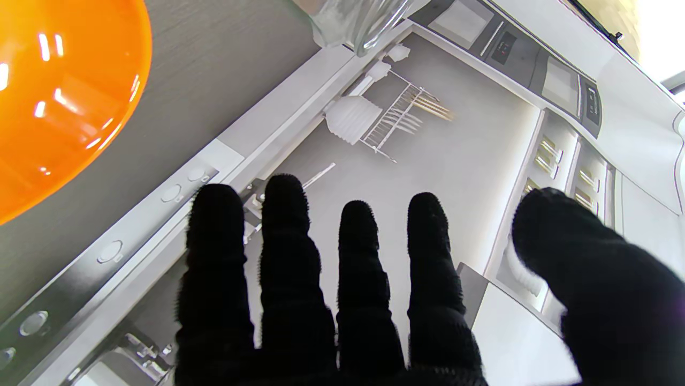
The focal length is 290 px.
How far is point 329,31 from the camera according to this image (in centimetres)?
17.4

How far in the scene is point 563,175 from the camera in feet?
2.018

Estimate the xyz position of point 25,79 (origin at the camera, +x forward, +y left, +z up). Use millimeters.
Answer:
(149, 169, 58)

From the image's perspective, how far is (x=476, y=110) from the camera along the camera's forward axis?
0.625m

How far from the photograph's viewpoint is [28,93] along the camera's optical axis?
152 mm

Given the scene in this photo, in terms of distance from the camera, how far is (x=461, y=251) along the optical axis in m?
0.474

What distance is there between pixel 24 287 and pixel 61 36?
32.5 cm

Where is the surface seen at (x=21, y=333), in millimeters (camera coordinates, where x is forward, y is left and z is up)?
(325, 374, -162)

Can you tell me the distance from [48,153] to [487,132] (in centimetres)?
64.2

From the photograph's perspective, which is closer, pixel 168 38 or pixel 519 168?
pixel 168 38

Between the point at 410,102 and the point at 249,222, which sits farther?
the point at 410,102

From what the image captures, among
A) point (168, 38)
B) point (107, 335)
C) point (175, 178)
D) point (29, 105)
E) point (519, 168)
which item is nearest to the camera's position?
point (29, 105)

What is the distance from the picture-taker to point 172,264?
1.257 ft

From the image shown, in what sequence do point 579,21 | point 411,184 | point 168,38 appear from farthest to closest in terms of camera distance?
point 579,21
point 411,184
point 168,38

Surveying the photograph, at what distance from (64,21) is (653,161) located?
3.564 ft

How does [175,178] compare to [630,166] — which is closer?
[175,178]

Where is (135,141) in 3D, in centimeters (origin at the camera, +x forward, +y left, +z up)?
(30.2, 22.3, 5.1)

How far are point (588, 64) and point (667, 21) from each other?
58.8 cm

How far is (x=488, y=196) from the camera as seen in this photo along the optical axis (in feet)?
1.756

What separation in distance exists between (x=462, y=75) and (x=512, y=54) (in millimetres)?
224

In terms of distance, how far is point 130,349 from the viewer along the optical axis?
338mm

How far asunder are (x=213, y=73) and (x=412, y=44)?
0.495m

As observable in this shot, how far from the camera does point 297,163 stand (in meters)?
0.480
